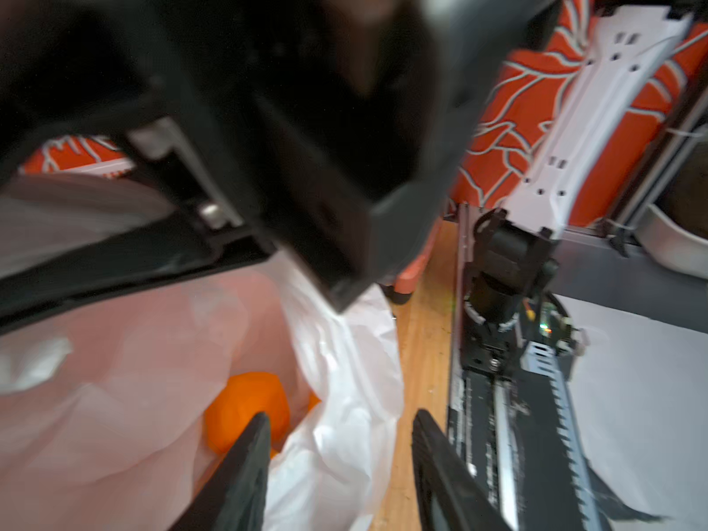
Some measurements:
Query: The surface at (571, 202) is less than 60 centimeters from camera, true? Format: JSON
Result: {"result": true}
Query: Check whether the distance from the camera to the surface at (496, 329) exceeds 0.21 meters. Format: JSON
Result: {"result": true}
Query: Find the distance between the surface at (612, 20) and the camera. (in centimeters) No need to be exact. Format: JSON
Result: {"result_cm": 24}
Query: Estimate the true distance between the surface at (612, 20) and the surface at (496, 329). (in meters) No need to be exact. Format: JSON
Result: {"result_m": 0.32}
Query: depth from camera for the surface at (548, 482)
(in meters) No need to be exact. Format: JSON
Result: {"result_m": 0.29}
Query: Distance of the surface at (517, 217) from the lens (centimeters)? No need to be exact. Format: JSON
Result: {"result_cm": 34}
